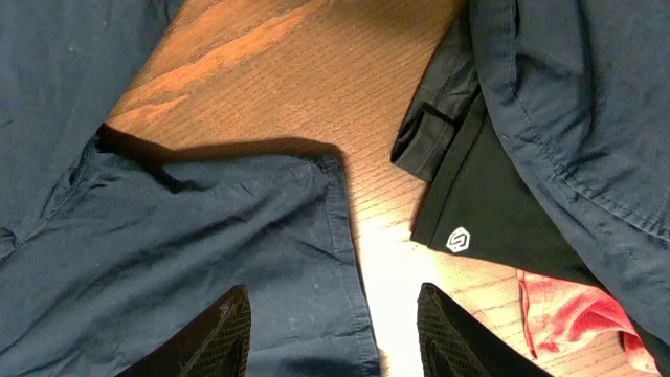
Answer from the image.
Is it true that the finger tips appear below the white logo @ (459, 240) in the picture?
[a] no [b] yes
[b]
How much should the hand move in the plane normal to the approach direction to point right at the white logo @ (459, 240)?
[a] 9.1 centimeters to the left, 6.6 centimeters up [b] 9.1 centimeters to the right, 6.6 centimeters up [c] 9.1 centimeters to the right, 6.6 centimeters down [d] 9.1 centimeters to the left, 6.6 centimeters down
[c]
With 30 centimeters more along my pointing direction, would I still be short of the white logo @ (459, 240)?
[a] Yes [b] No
[b]
